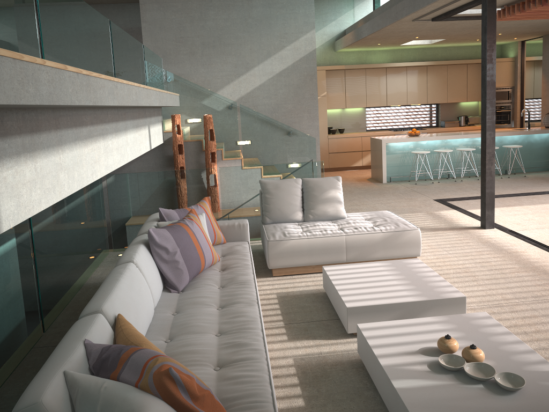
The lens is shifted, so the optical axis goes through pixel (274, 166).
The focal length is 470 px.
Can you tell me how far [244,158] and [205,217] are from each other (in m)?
3.78

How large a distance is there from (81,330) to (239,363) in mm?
812

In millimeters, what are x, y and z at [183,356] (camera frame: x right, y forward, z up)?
(-493, 2557, -1026)

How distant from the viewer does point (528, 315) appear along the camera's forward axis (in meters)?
3.69

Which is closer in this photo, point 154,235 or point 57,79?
point 57,79

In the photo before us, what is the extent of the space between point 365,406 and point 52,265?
2.83 meters

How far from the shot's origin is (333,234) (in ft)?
15.7

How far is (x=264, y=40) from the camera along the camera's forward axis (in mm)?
9165

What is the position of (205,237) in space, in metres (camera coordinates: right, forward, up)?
(-0.57, 3.91, -0.59)

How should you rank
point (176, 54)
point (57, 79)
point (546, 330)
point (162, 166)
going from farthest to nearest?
1. point (176, 54)
2. point (162, 166)
3. point (546, 330)
4. point (57, 79)

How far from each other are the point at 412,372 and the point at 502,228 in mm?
4126

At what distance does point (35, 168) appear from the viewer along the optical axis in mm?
2601

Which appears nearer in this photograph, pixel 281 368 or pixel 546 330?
pixel 281 368

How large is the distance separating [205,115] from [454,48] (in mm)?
7709

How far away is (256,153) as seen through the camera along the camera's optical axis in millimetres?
8085

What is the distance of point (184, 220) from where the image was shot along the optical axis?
3839 millimetres

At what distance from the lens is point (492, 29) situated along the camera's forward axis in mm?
5749

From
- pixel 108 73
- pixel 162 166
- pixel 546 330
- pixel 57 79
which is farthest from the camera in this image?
pixel 162 166

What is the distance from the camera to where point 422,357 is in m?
2.71

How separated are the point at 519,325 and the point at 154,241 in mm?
2785

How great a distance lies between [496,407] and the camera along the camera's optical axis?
2.24 m

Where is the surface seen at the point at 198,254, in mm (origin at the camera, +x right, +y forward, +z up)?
(-596, 3719, -693)

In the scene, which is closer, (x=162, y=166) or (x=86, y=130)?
(x=86, y=130)
